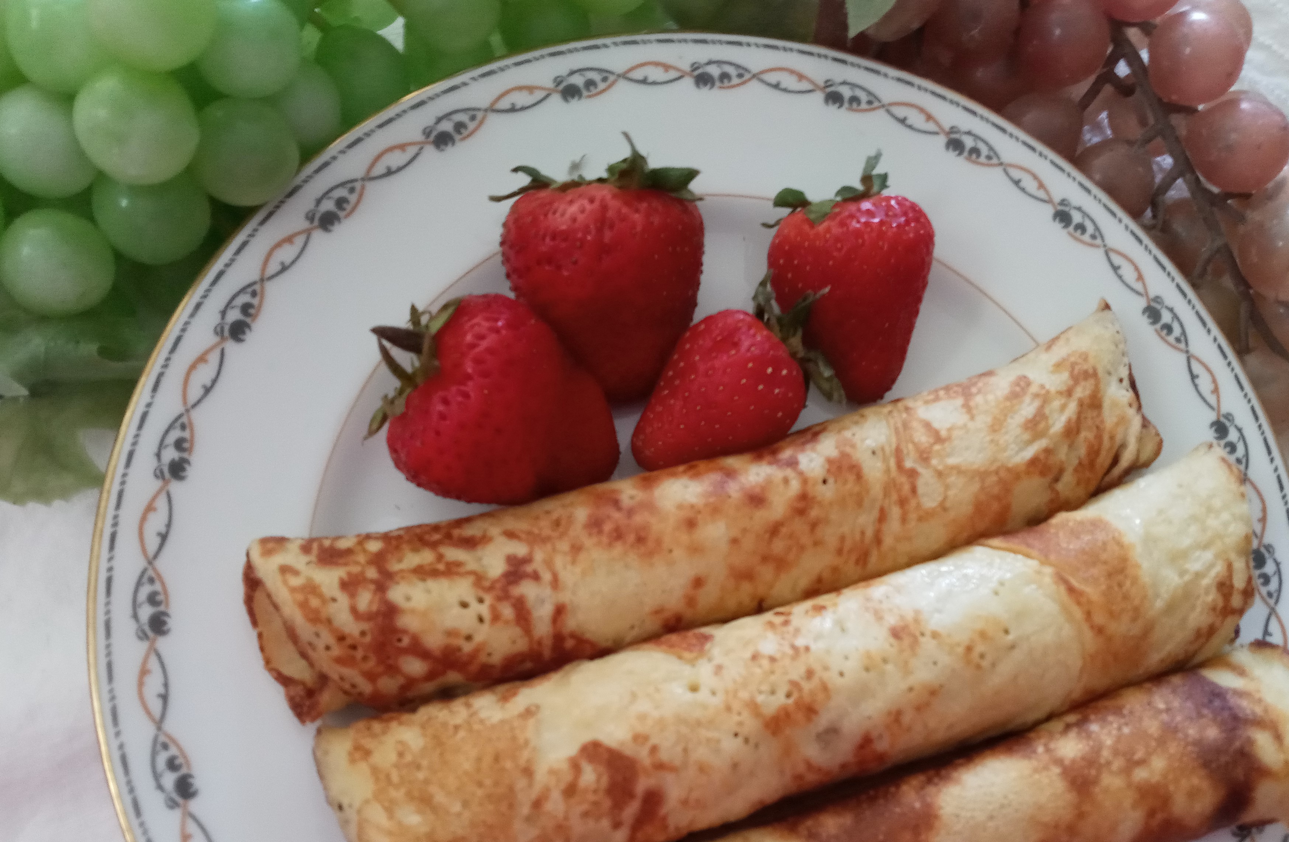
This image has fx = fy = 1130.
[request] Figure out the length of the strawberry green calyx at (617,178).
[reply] 41 mm
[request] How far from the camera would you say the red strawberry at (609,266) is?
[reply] 221 mm
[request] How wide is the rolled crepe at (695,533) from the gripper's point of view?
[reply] 31 mm
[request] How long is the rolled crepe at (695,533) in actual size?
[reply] 182 mm
